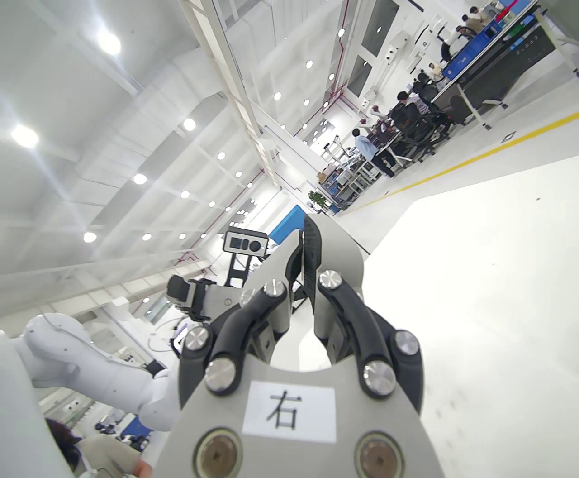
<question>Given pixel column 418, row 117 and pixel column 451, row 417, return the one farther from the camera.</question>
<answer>pixel column 418, row 117</answer>
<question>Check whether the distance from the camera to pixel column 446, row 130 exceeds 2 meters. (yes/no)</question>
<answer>Yes</answer>
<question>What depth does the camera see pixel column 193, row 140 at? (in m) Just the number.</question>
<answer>4.21</answer>
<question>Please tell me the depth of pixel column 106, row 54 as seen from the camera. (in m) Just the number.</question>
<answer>2.32</answer>
